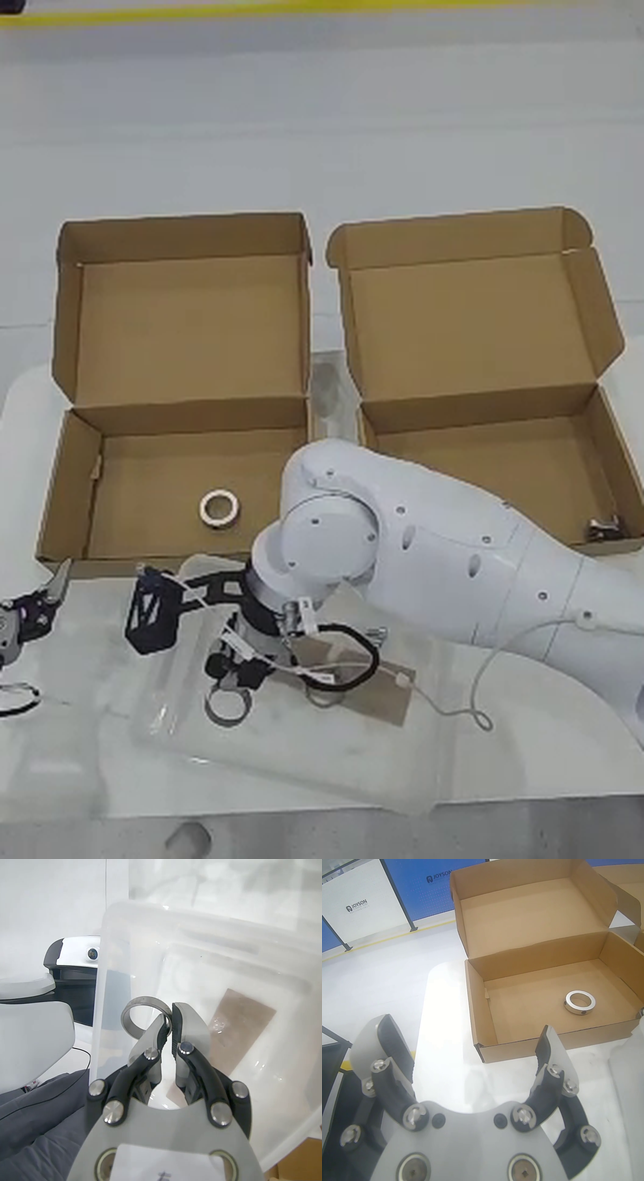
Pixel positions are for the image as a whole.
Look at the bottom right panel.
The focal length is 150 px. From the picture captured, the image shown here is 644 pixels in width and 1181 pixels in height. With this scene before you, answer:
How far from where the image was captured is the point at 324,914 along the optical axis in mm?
2095

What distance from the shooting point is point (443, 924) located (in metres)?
2.550

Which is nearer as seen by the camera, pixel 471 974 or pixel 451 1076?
pixel 451 1076

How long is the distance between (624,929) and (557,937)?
0.252 metres

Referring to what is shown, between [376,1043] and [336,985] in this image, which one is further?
[336,985]

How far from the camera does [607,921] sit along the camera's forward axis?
30.7 cm

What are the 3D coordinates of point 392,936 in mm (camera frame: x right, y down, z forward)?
(-1762, -1632, 2651)

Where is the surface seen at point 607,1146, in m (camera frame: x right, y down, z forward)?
(0.151, 0.153, 0.166)

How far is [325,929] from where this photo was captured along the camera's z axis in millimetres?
2293

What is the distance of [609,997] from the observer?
0.953 ft

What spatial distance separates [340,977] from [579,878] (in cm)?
298.7

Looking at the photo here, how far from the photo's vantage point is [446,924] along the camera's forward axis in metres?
2.523

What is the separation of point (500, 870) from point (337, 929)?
12.070ft

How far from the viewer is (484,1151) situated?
5.1cm

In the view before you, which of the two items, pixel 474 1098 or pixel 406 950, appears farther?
pixel 406 950

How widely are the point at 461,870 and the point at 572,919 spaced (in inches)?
11.37

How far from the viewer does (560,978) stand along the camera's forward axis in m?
0.338
